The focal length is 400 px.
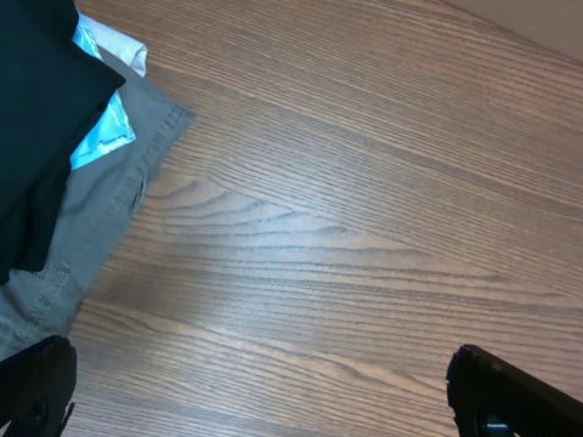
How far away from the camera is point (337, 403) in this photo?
0.375 metres

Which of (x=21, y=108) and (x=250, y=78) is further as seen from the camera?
(x=250, y=78)

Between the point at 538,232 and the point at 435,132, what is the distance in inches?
6.32

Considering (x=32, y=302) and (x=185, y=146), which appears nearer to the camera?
(x=32, y=302)

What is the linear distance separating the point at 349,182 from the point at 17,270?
28.3cm

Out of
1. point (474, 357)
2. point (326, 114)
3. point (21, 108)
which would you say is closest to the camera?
point (474, 357)

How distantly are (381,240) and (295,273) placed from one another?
0.303ft

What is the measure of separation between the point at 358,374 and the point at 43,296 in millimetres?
282

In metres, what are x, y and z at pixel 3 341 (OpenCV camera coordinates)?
(-0.186, 0.080, 0.240)

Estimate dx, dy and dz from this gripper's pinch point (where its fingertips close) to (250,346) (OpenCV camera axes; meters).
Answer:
(-0.030, 0.082, 0.260)

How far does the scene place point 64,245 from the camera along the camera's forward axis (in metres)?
0.267

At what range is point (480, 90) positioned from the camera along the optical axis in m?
0.428

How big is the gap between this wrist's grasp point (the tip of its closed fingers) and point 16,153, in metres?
0.199

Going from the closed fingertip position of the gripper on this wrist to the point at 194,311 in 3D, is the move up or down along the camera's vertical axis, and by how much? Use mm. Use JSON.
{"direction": "down", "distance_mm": 48}

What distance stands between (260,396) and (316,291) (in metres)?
0.107

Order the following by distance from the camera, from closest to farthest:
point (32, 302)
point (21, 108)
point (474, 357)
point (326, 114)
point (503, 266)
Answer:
point (474, 357) < point (21, 108) < point (32, 302) < point (326, 114) < point (503, 266)

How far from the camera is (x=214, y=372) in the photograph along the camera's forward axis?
34.6 centimetres

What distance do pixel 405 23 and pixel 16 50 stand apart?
0.350 meters

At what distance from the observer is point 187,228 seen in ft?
1.128

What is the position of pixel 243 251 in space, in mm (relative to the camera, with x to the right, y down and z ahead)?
(-44, 30, 356)

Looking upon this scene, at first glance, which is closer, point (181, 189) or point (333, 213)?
point (181, 189)

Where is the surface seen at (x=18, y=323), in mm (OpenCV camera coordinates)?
(-180, 70, 247)

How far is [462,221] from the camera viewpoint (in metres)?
0.417

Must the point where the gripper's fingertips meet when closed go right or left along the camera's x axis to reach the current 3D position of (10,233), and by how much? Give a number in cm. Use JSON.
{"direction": "left", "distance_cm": 16.3}

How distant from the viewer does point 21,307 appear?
25.1cm

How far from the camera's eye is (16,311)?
248 mm

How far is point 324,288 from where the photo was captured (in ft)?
1.232
